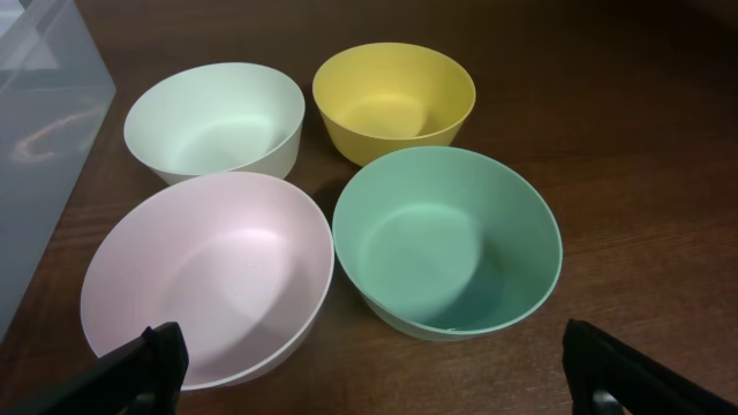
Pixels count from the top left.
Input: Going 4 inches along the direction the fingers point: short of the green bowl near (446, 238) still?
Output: Yes
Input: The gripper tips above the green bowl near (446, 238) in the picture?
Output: No
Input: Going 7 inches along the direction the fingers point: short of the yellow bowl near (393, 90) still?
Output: Yes
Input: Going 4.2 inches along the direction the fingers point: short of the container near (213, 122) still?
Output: Yes
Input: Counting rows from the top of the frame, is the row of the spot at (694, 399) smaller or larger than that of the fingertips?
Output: Larger
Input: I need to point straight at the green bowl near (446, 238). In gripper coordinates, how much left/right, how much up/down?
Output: 2.1 inches to the right; 2.0 inches down
